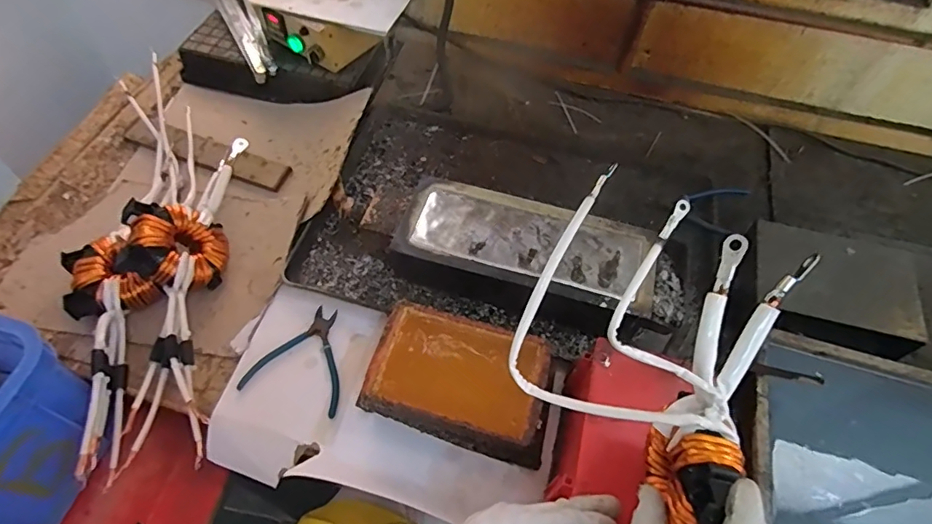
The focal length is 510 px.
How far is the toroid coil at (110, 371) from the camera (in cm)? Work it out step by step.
Opposite edges: (110, 232), (110, 485)
Actual size across the view ≈ 33.2 cm
Apparent size = 485 - 232 = 253 px
Distance = focal length · actual size / apparent size = 510 · 33.2 / 253 = 66.9 cm
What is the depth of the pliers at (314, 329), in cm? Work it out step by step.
Opposite edges: (333, 312), (333, 419)
Actual size across the view ≈ 13.8 cm
Apparent size = 419 - 312 = 107 px
Distance = focal length · actual size / apparent size = 510 · 13.8 / 107 = 65.8 cm
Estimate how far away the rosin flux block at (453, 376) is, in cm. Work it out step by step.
Opposite edges: (370, 359), (547, 410)
Actual size across the view ≈ 22.4 cm
Apparent size = √((547 - 370)² + (410 - 359)²) = 184 px
Distance = focal length · actual size / apparent size = 510 · 22.4 / 184 = 62.1 cm
